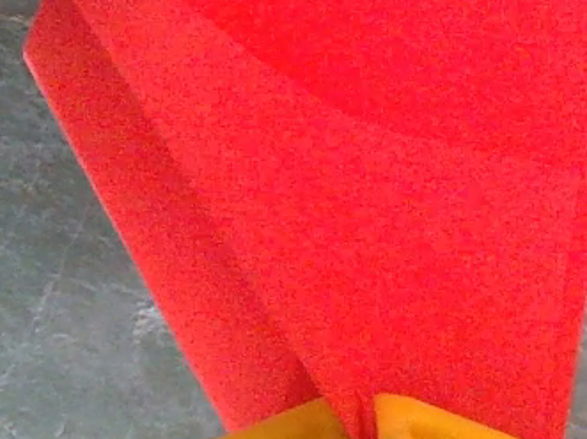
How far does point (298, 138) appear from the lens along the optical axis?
10.4 cm

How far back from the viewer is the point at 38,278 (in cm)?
11.4

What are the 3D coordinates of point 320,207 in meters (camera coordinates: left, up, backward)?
(-0.004, 0.002, -0.102)

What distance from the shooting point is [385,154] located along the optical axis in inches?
4.07

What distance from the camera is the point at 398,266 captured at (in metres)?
0.101

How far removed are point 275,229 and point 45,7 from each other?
0.184ft

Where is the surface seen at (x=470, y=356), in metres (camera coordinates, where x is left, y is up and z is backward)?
(-0.025, -0.020, -0.099)

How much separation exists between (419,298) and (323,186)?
2.1cm

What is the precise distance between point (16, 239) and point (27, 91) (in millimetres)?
25

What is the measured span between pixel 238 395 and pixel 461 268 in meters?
0.037

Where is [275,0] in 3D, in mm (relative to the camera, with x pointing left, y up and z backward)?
(3, 34, -108)

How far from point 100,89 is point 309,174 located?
37 mm

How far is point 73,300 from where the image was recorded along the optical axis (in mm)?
113

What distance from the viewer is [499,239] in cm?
10.1

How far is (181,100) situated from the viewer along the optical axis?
10.6cm

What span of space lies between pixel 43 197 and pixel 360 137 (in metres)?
0.052

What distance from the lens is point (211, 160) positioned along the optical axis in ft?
0.342

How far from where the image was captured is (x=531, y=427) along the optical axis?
0.322ft
